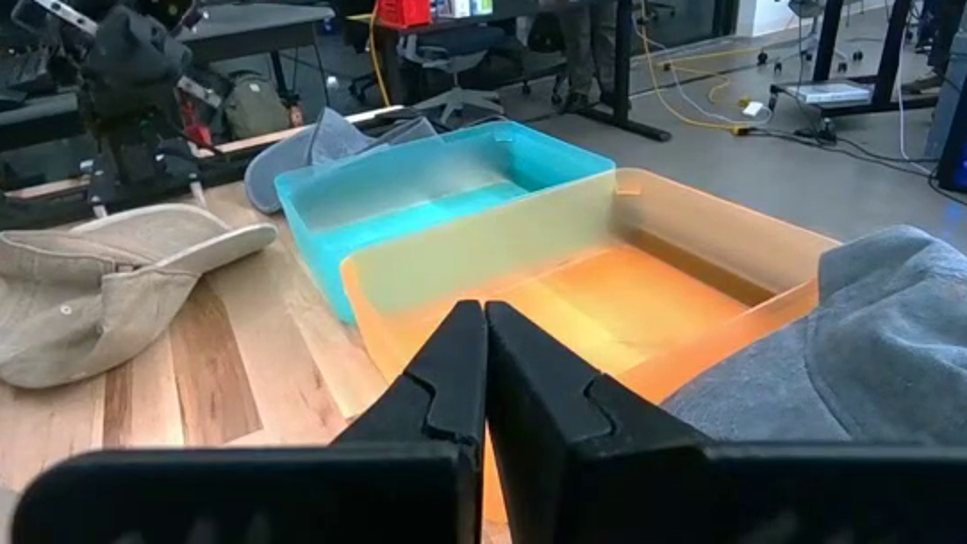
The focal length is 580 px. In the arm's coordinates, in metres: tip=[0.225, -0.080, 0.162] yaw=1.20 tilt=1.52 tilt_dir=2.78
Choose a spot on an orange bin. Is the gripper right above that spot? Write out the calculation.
Orange bin: at (661, 275)
Going straight down, the gripper lands: below the image
Gap right in the image ≈ 0.142 m
Gap up in the image ≈ 0.300 m
Image right, in the arm's axes = (cos(yaw), sin(yaw)) = (cos(1.20), sin(1.20)) = (0.362, 0.932)
Image up, in the arm's axes = (-sin(yaw), cos(yaw)) = (-0.932, 0.362)
Move = gap right × image right + gap up × image up = 0.142 × (0.362, 0.932) + 0.300 × (-0.932, 0.362) = (-0.228, 0.241) m
Target = tip + move = (0.225, -0.080) + (-0.228, 0.241) = (-0.003, 0.161) m
Distance to move = √((-0.228)² + 0.241²) = 0.332 m
Lined up (within 0.02 m)? 0.332 ≥ 0.02, so no
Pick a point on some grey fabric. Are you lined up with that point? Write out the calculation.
Grey fabric: at (875, 371)
Going straight down, the gripper lands: below the image
Gap right in the image ≈ 0.142 m
Gap up in the image ≈ 0.081 m
Image right, in the arm's axes = (cos(yaw), sin(yaw)) = (cos(1.20), sin(1.20)) = (0.362, 0.932)
Image up, in the arm's axes = (-sin(yaw), cos(yaw)) = (-0.932, 0.362)
Move = gap right × image right + gap up × image up = 0.142 × (0.362, 0.932) + 0.081 × (-0.932, 0.362) = (-0.024, 0.162) m
Target = tip + move = (0.225, -0.080) + (-0.024, 0.162) = (0.201, 0.082) m
Distance to move = √((-0.024)² + 0.162²) = 0.164 m
Lined up (within 0.02 m)? 0.164 ≥ 0.02, so no
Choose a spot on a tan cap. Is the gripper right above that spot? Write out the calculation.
Tan cap: at (93, 284)
Going straight down, the gripper lands: below the image
Gap right in the image ≈ -0.284 m
Gap up in the image ≈ 0.281 m
Image right, in the arm's axes = (cos(yaw), sin(yaw)) = (cos(1.20), sin(1.20)) = (0.362, 0.932)
Image up, in the arm's axes = (-sin(yaw), cos(yaw)) = (-0.932, 0.362)
Move = gap right × image right + gap up × image up = -0.284 × (0.362, 0.932) + 0.281 × (-0.932, 0.362) = (-0.365, -0.163) m
Target = tip + move = (0.225, -0.080) + (-0.365, -0.163) = (-0.140, -0.243) m
Distance to move = √((-0.365)² + (-0.163)²) = 0.400 m
Lined up (within 0.02 m)? 0.400 ≥ 0.02, so no
